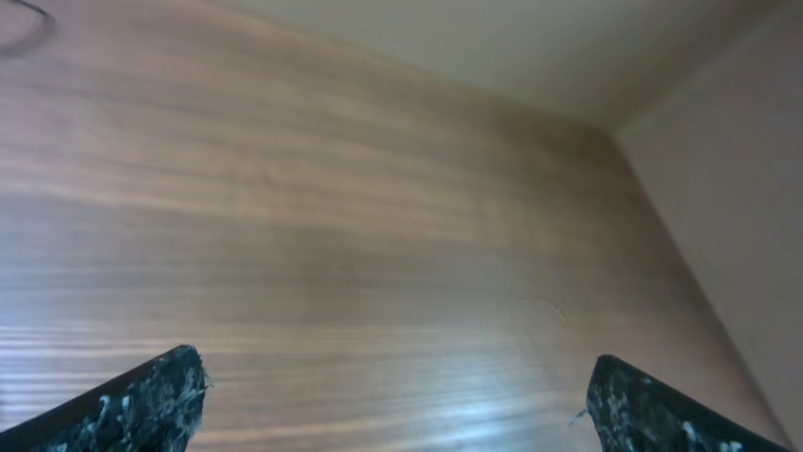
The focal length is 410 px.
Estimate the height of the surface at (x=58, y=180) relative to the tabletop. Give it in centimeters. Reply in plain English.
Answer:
It's 0.0 centimeters up.
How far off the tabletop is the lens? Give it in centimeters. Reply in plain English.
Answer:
The camera is at 40.8 centimeters.
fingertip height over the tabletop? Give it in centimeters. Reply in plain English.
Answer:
The tips are 32.1 centimeters up.
